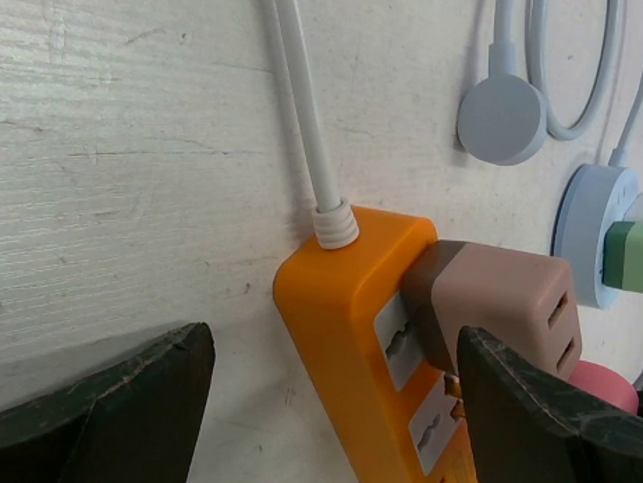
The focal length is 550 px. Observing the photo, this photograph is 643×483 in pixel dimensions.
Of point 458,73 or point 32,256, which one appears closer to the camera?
point 32,256

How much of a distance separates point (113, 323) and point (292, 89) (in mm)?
81

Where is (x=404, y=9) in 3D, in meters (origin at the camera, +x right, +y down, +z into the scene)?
(0.030, -0.083, 0.200)

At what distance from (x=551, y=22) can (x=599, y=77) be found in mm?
95

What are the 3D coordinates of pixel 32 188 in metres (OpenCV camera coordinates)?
(-0.059, -0.011, 0.116)

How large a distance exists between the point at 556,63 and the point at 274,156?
224 mm

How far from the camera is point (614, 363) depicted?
1.820ft

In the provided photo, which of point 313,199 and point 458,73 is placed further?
point 458,73

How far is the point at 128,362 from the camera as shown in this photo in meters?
0.112

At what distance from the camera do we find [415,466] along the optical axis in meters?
0.192

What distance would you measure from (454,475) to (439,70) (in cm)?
16.6

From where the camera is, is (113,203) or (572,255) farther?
(572,255)

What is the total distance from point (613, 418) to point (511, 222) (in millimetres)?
231

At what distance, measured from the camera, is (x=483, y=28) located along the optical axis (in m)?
0.244

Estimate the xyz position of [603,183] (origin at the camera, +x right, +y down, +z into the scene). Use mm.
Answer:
(183, -38, 346)

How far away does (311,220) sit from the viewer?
178 millimetres

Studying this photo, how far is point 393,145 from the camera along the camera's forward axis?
0.678 ft

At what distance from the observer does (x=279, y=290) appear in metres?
0.167

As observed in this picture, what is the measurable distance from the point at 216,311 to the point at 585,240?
27.0 cm

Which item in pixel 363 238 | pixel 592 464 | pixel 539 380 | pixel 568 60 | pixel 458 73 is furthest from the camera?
pixel 568 60

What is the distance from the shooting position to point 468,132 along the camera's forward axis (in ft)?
0.773

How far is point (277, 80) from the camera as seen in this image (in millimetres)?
161

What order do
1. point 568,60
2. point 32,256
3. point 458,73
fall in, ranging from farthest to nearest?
point 568,60
point 458,73
point 32,256
